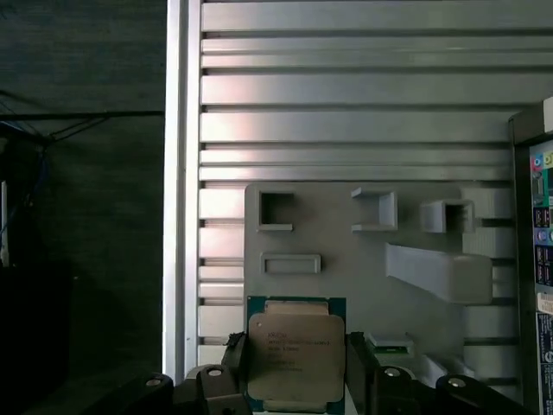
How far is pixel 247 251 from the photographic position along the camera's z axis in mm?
344

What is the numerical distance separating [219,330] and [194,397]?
0.842 feet

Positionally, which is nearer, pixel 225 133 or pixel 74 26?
pixel 225 133

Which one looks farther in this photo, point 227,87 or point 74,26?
point 74,26

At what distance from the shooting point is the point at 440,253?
0.221 meters

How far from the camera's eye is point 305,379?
14.9cm

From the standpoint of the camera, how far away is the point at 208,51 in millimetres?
362

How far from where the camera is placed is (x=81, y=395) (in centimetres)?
117.0

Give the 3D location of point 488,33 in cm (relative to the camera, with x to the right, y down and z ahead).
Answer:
(22.4, -18.6, 35.5)

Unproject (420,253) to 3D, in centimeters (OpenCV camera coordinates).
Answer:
(11.1, 3.2, 26.0)

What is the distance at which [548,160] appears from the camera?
307mm

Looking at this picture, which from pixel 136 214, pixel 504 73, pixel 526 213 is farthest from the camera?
pixel 136 214

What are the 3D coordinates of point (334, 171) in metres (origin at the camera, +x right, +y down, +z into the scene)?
(0.061, -0.040, 0.352)

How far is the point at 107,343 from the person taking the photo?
117.4cm

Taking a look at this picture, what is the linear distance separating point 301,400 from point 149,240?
1.132 m

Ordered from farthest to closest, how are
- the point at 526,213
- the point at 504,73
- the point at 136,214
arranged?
the point at 136,214
the point at 504,73
the point at 526,213

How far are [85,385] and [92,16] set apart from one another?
4.351 ft

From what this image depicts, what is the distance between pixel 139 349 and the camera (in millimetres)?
1173

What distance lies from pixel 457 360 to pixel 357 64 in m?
0.312

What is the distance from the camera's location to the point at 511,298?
1.122 ft

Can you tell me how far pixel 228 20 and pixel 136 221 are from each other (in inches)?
38.09

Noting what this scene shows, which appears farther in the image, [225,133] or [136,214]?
[136,214]

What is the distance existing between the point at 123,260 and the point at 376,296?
3.464 ft
